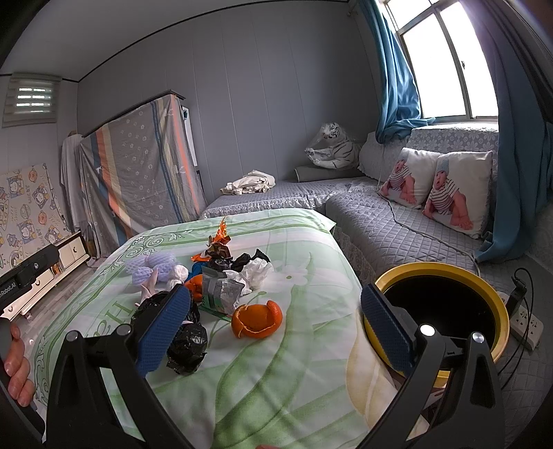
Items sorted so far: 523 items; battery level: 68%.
How far apart are the surface at 301,196 and the bed at 311,363 in real space, point to point, in m? Number only.
1.40
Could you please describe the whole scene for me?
This is a room with grey walls, where a table draped in a pale green and white patterned cloth holds a pile of assorted items, including crumpled plastic bags. Behind and beside it is grey quilted furniture with cushions, below a bright window with blue curtains. Dark gripper parts with blue pads reach in from the lower edge of the photo.
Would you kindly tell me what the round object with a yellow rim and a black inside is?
A round tub or bin.
Let me know the depth of the surface at 281,271. Answer in m. Number only.
0.38
In this picture, how far from the camera is the bed at 311,363, in m? Number only.
0.19
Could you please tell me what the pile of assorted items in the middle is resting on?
The items are resting on a table covered with a pale green and white patterned cloth.
From the camera, how far is the surface at 419,70, in m? Number only.
1.27
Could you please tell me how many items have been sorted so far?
523 items.
